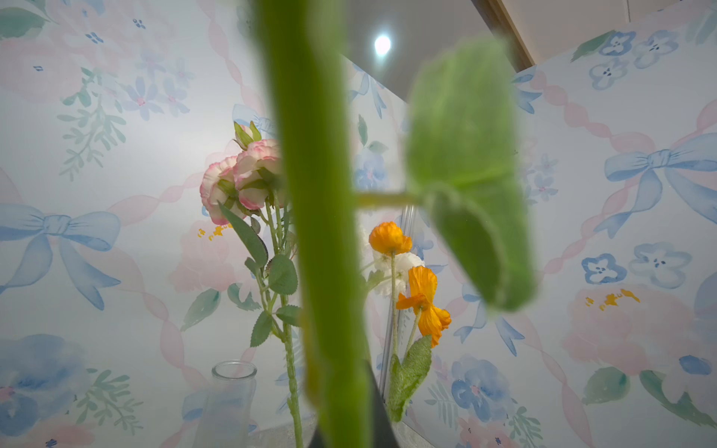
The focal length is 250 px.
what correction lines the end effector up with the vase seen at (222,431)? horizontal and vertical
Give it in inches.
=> left 7.5 inches, down 13.0 inches
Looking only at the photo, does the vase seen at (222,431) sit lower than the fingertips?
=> yes
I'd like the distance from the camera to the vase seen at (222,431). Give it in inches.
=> 14.7 inches
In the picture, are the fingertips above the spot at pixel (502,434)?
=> yes
